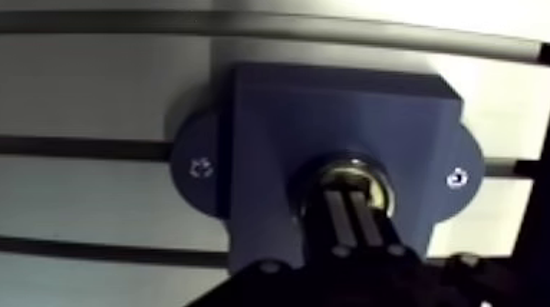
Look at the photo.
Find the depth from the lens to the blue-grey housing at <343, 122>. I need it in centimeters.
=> 17.5cm
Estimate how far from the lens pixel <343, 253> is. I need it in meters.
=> 0.136m
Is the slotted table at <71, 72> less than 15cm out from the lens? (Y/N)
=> N
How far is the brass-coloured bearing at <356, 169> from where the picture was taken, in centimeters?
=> 17.6cm
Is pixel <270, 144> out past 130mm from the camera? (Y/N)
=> Y
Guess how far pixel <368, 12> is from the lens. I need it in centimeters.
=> 18.3cm
